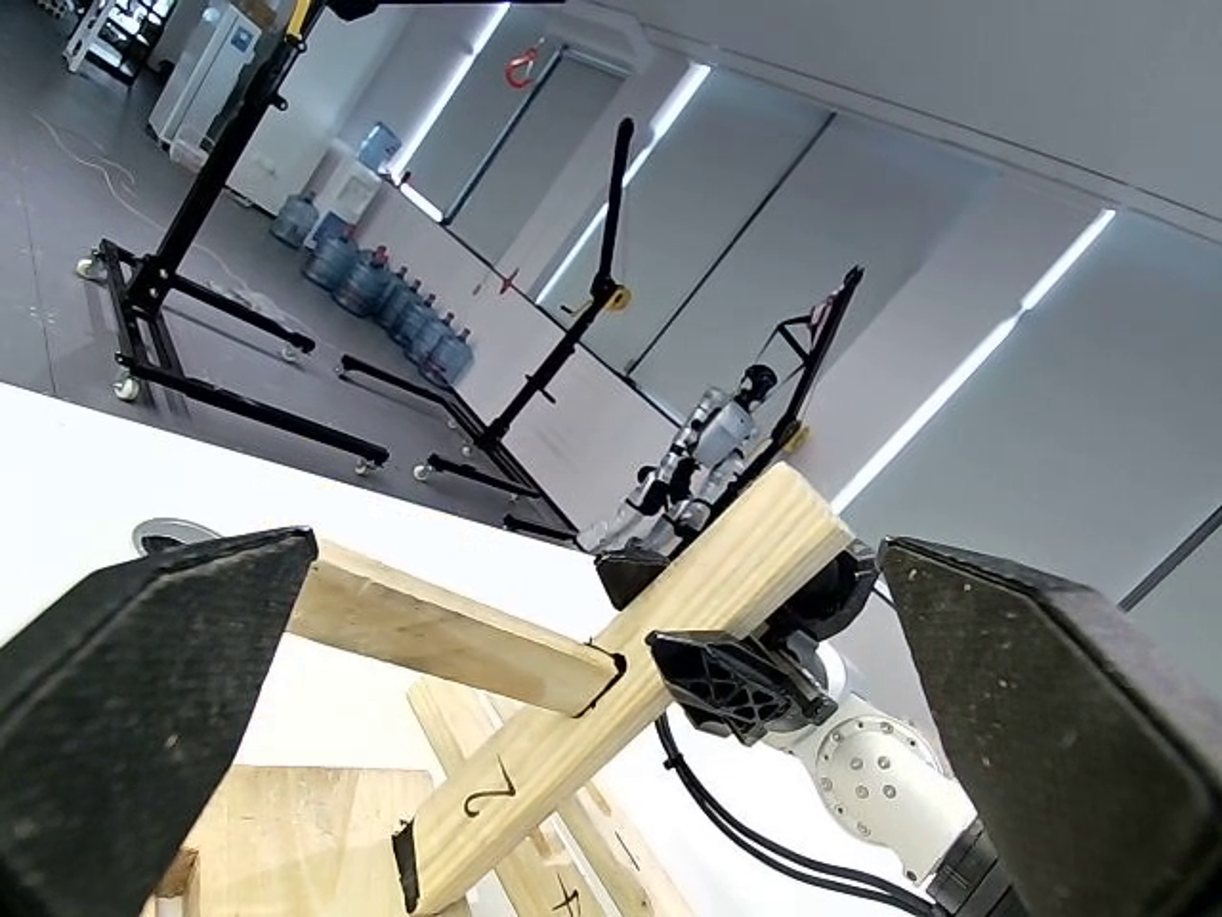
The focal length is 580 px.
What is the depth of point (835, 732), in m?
0.29
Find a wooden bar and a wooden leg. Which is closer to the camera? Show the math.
Wooden bar: pixel (363, 606), depth ≈ 16.3 cm
Wooden leg: pixel (778, 535), depth ≈ 19.9 cm
Depths: 16.3 < 19.9
Closer: wooden bar
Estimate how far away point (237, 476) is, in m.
0.43
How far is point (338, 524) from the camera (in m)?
0.47
